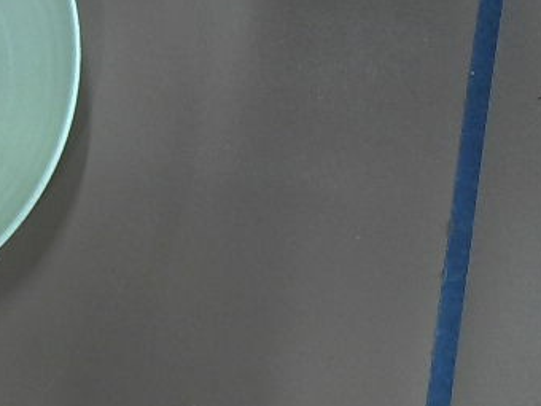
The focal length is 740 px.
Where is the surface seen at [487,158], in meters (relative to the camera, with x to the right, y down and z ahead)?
(0.095, -0.019, 0.324)

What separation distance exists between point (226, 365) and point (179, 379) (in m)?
0.02

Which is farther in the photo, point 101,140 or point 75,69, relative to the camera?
point 101,140

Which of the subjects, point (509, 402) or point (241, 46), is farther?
point (241, 46)

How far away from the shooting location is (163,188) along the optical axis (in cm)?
32.7

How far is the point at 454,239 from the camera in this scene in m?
0.32

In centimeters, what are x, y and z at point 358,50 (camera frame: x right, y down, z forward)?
(3.9, -6.8, 33.3)

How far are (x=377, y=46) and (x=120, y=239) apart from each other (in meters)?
0.14

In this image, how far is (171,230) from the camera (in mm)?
325

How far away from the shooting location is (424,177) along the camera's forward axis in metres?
0.32

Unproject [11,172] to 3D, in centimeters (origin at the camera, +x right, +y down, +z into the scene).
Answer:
(-10.9, -1.3, 31.2)

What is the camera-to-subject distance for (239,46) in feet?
1.10

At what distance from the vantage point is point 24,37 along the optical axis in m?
0.33

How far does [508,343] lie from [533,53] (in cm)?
12.8

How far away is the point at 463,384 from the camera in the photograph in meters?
0.31

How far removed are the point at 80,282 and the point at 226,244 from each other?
0.219 feet

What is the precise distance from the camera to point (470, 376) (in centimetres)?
31.0

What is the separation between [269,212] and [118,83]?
90 millimetres

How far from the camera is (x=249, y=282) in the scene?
0.32 m

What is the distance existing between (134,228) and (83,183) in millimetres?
31
